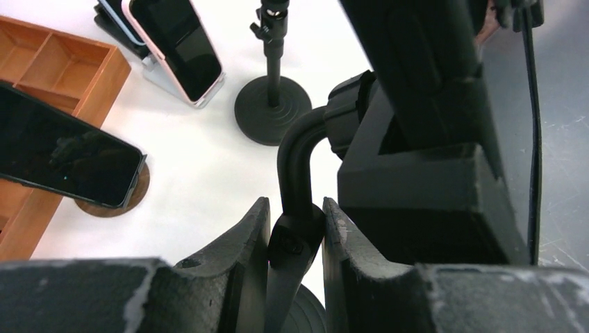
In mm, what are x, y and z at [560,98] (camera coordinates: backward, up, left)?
(-500, 115, -440)

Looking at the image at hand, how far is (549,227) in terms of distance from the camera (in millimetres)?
419

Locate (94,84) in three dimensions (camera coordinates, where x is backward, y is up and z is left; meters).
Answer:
(-0.382, 0.106, 0.263)

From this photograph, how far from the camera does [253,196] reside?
15.69 inches

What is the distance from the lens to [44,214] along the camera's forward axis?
356mm

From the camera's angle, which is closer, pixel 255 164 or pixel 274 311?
pixel 274 311

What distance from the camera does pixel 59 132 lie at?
0.930 ft

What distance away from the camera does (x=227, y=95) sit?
44.7cm

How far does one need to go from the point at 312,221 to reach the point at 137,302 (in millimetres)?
93

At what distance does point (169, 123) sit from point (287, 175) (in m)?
0.363

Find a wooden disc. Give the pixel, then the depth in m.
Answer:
(142,189), 0.383 m

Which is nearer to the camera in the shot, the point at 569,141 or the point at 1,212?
the point at 1,212

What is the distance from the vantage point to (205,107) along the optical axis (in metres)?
0.437

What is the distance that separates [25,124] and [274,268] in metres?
0.281

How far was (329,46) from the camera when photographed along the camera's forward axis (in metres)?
0.496

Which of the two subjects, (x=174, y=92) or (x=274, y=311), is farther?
(x=174, y=92)

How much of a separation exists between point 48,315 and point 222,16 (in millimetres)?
545

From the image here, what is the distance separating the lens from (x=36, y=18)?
462 millimetres

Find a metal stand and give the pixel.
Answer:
[160, 78]
